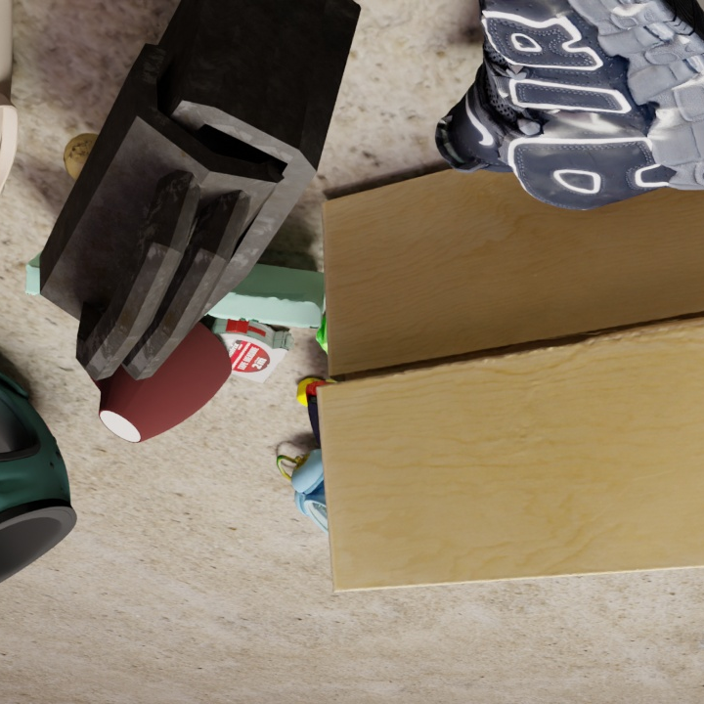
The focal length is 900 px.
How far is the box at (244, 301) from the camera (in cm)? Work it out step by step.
Endpoints: (27, 263), (324, 301)
Real span: about 20.7 cm
Apparent span = sqrt((324 - 27)^2 + (301 - 263)^2) = 299 px
Distance = focal length * real span / apparent span = 900 * 20.7 / 299 = 62.3 cm
